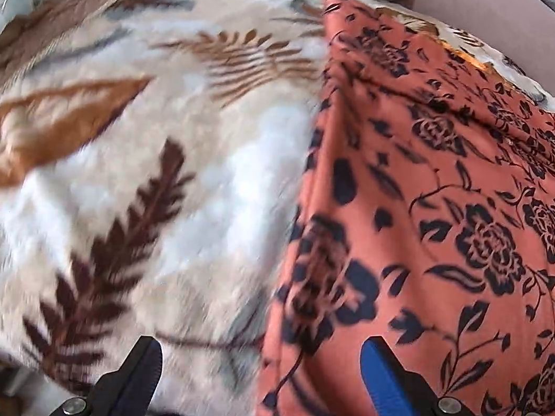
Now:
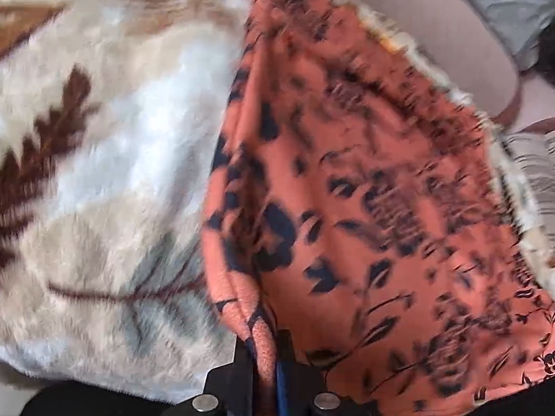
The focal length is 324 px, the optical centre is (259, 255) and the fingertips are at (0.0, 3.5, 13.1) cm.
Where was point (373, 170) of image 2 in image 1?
[468, 207]
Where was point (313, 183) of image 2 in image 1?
[400, 233]
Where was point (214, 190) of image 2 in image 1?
[289, 260]
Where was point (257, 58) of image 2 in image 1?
[331, 117]
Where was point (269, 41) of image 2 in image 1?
[346, 90]
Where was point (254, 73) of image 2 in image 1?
[328, 134]
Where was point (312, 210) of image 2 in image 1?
[396, 262]
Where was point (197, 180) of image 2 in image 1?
[284, 243]
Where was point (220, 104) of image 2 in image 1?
[301, 167]
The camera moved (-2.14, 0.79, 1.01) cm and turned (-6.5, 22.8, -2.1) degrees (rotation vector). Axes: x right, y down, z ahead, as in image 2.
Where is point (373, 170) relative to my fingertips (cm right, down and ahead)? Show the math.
Match in image 1: (468, 207)
Lens distortion: too large to triangulate
Depth ≈ 22.8 cm
Right of the camera ≈ 8.7 cm
Down from the camera ≈ -6.4 cm
Offset = (right, down, depth) − fingertips = (8.7, -6.4, 22.8) − (0.0, 3.5, 13.1) = (8.7, -9.9, 9.7) cm
Would the fingertips close on that exact spot? no
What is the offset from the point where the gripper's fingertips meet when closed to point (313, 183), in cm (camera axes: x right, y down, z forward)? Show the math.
Match in image 1: (400, 233)
Lens distortion: too large to triangulate
Depth ≈ 18.2 cm
Right of the camera ≈ 3.2 cm
Down from the camera ≈ -4.2 cm
Offset = (right, down, depth) − fingertips = (3.2, -4.2, 18.2) − (0.0, 3.5, 13.1) = (3.2, -7.7, 5.1) cm
Would the fingertips close on that exact spot? no
